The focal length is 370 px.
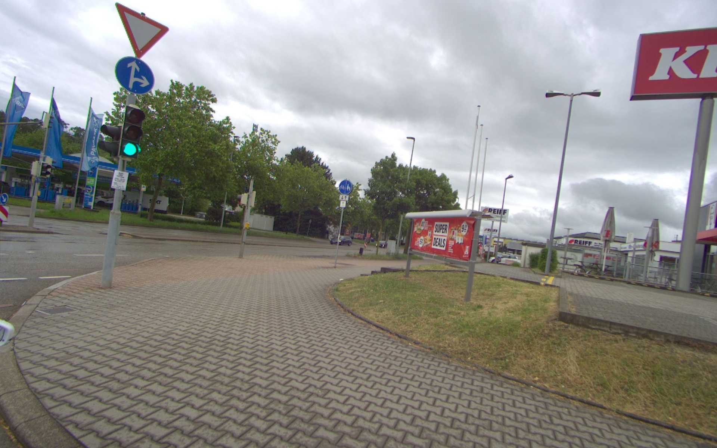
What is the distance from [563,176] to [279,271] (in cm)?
1207

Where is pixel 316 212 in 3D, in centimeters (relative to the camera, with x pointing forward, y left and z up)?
(7021, 835, 403)

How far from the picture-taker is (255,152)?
42.0 m

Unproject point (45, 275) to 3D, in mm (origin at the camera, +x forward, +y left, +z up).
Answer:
(7309, 6240, -796)

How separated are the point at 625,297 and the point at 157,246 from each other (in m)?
17.5

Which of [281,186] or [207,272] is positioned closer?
[207,272]

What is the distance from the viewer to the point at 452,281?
9140 mm

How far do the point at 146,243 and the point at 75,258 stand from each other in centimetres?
722

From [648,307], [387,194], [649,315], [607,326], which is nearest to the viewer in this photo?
[607,326]

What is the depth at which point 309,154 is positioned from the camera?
70830 mm

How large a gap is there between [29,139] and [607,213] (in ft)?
321

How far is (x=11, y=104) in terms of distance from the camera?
3095cm

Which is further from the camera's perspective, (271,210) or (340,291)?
(271,210)

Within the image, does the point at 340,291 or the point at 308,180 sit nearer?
the point at 340,291

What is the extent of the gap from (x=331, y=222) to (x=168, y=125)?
4533cm

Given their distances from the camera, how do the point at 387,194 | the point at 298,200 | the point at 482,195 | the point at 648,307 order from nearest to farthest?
the point at 648,307, the point at 482,195, the point at 387,194, the point at 298,200

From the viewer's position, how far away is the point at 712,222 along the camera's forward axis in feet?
76.4

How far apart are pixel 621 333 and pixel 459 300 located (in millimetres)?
2658

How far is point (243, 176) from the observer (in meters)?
44.3

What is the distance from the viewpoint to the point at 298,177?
53721 mm

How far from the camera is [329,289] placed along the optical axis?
29.7ft

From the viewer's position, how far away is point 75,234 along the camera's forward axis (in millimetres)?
16994

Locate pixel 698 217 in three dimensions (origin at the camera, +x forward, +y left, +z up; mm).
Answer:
(16987, -15621, 756)
